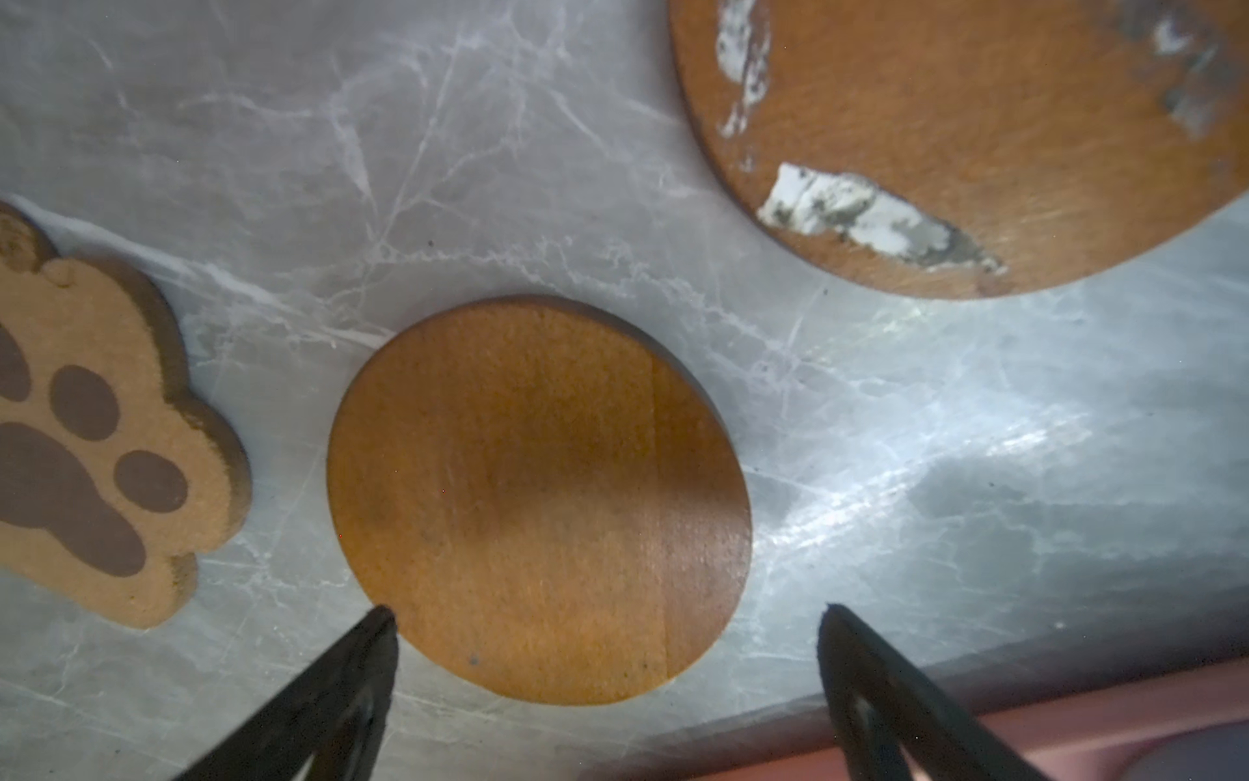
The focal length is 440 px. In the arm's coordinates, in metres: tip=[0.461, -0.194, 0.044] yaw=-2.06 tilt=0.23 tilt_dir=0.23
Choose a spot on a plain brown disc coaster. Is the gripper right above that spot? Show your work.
Plain brown disc coaster: at (534, 500)
Spot straight below the gripper: (613, 584)
Error right in the picture ≈ -0.019 m
Error up in the picture ≈ 0.021 m
Picture right, in the arm's axes = (cos(yaw), sin(yaw)) = (cos(-2.06), sin(-2.06)) = (-0.470, -0.883)
Picture up, in the arm's axes = (-sin(yaw), cos(yaw)) = (0.883, -0.470)
Move = error right × picture right + error up × picture up = -0.019 × (-0.470, -0.883) + 0.021 × (0.883, -0.470) = (0.027, 0.007) m
Goal = tip + move = (0.461, -0.194) + (0.027, 0.007) = (0.488, -0.187) m
Length of the move = √(0.027² + 0.007²) = 0.028 m
Lined up (within 0.02 m)? 0.028 ≥ 0.02, so no
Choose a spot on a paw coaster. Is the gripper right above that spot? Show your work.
Paw coaster: at (88, 433)
Spot straight below the gripper: (613, 584)
Error right in the picture ≈ -0.155 m
Error up in the picture ≈ 0.026 m
Picture right, in the arm's axes = (cos(yaw), sin(yaw)) = (cos(-2.06), sin(-2.06)) = (-0.470, -0.883)
Picture up, in the arm's axes = (-sin(yaw), cos(yaw)) = (0.883, -0.470)
Move = error right × picture right + error up × picture up = -0.155 × (-0.470, -0.883) + 0.026 × (0.883, -0.470) = (0.096, 0.125) m
Goal = tip + move = (0.461, -0.194) + (0.096, 0.125) = (0.557, -0.069) m
Length of the move = √(0.096² + 0.125²) = 0.158 m
Lined up (within 0.02 m)? 0.158 ≥ 0.02, so no
